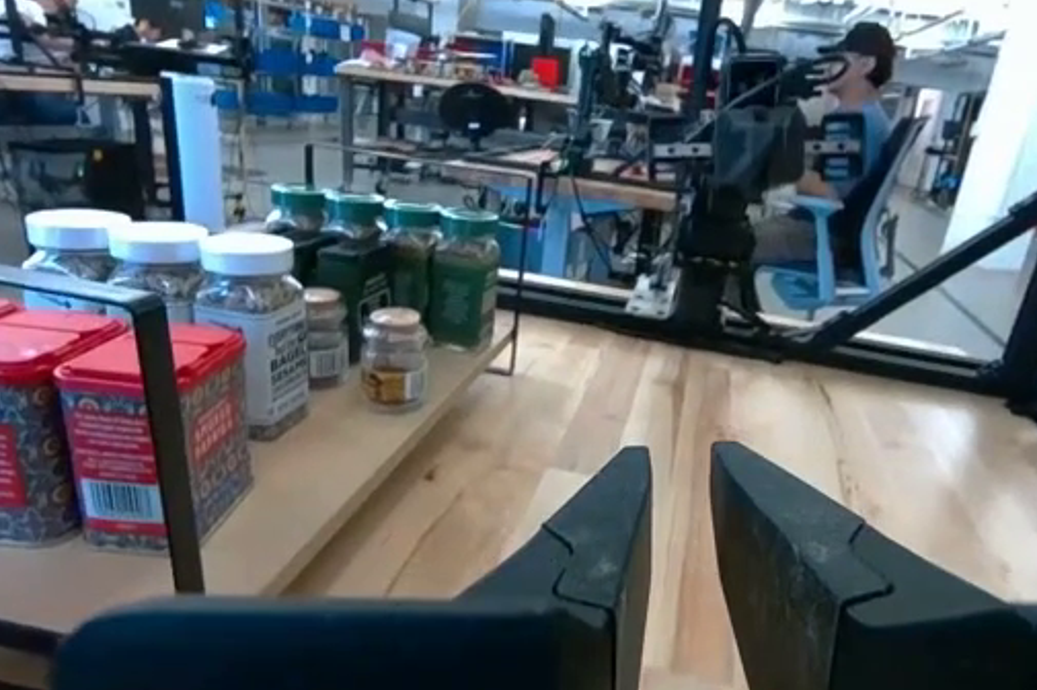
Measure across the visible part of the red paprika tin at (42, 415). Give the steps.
Physical size ≈ 9.9 cm
Edge pixels: (42, 311), (42, 543)
Size in the image = 543 - 311 = 232 px
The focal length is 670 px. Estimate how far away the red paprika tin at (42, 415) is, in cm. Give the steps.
Depth = focal length · physical size / size in the image = 670 · 9.9 / 232 = 28.6 cm
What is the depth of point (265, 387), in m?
0.368
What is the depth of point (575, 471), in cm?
47.5
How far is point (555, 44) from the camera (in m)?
3.649
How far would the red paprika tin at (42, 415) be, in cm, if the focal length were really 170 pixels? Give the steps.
Depth = focal length · physical size / size in the image = 170 · 9.9 / 232 = 7.3 cm
